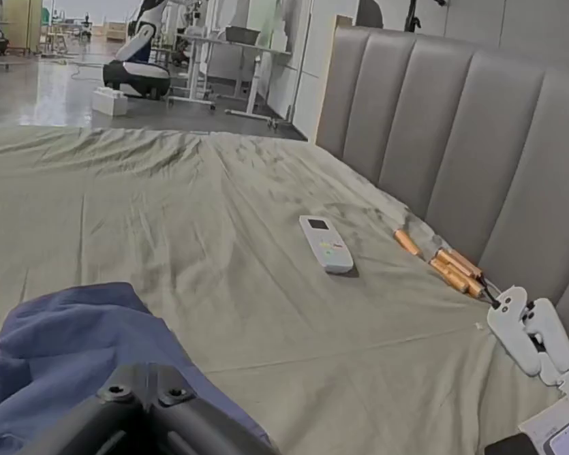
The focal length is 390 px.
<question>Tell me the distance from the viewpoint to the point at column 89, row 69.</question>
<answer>4.797m, roughly.</answer>
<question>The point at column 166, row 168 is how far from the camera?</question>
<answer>I'd say 0.706m.</answer>
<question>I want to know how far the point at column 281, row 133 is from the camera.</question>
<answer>3.491m or so.</answer>
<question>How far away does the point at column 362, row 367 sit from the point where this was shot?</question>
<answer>Its depth is about 0.376m.</answer>
